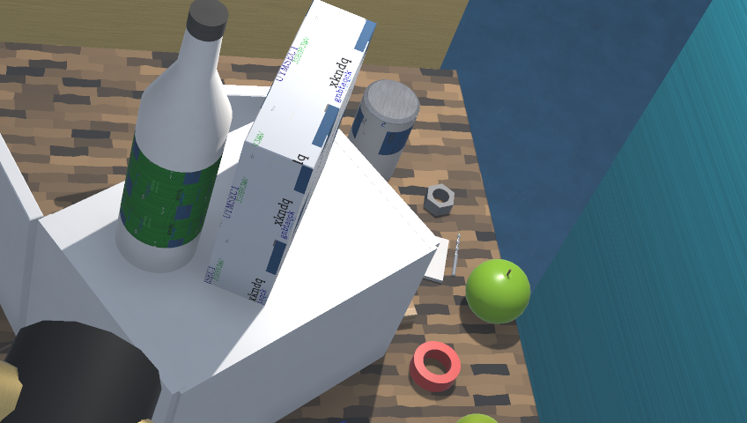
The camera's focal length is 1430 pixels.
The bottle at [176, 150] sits 1.2 metres from the camera.
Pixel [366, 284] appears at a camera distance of 1.4 metres.
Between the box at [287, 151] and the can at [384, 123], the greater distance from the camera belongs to the can.
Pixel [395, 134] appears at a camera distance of 1.6 metres.
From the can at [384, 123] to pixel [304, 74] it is 0.4 metres.
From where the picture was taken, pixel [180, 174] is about 1.2 metres away.
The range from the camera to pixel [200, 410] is 1.3 metres.
